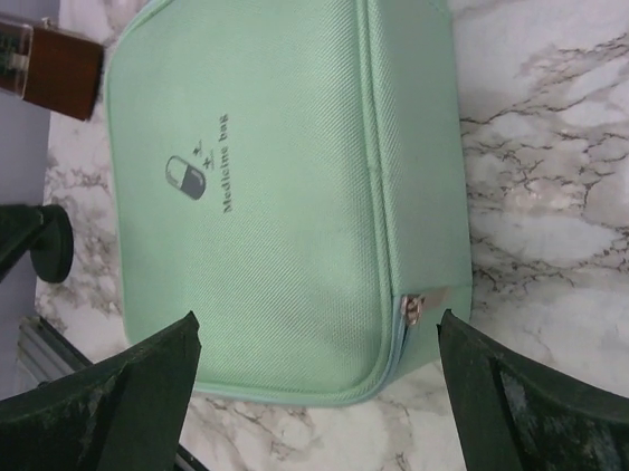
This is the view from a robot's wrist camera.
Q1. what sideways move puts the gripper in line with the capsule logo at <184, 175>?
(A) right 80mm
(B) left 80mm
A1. (B) left 80mm

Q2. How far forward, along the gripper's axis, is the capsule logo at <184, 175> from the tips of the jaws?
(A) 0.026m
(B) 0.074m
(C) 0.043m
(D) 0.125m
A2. (D) 0.125m

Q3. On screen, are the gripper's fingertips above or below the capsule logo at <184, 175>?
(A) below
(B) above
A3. (A) below

